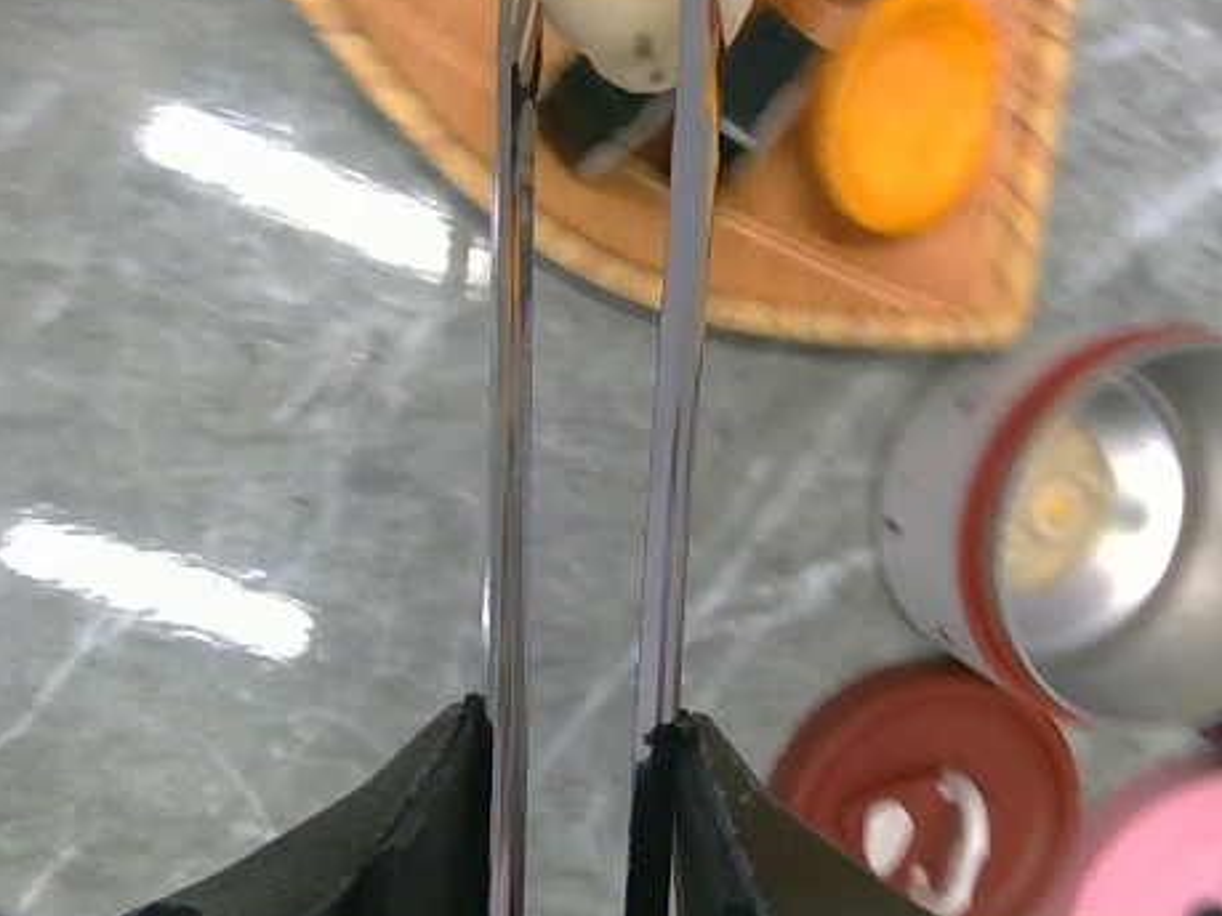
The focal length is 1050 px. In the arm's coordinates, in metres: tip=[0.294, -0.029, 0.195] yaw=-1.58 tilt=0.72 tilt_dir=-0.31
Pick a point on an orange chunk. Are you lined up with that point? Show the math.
Orange chunk: at (906, 99)
Where the gripper would land if lowered straight down: (466, 546)
Offset right in the picture ≈ 0.115 m
Offset up in the picture ≈ 0.125 m
Picture right, in the arm's axes = (cos(yaw), sin(yaw)) = (cos(-1.58), sin(-1.58)) = (-0.009, -1.000)
Picture up, in the arm's axes = (-sin(yaw), cos(yaw)) = (1.000, -0.009)
Move = offset right * picture right + offset up * picture up = 0.115 * (-0.009, -1.000) + 0.125 * (1.000, -0.009) = (0.124, -0.116) m
Goal = tip + move = (0.294, -0.029) + (0.124, -0.116) = (0.418, -0.145) m
Length of the move = sqrt(0.124^2 + (-0.116)^2) = 0.170 m
Lined up (within 0.02 m)? 0.170 >= 0.02, so no
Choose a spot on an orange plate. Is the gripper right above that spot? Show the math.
Orange plate: at (949, 267)
Where the gripper would land if lowered straight down: (466, 546)
Offset right in the picture ≈ 0.138 m
Offset up in the picture ≈ 0.084 m
Picture right, in the arm's axes = (cos(yaw), sin(yaw)) = (cos(-1.58), sin(-1.58)) = (-0.009, -1.000)
Picture up, in the arm's axes = (-sin(yaw), cos(yaw)) = (1.000, -0.009)
Move = offset right * picture right + offset up * picture up = 0.138 * (-0.009, -1.000) + 0.084 * (1.000, -0.009) = (0.083, -0.139) m
Goal = tip + move = (0.294, -0.029) + (0.083, -0.139) = (0.377, -0.168) m
Length of the move = sqrt(0.083^2 + (-0.139)^2) = 0.162 m
Lined up (within 0.02 m)? 0.162 >= 0.02, so no
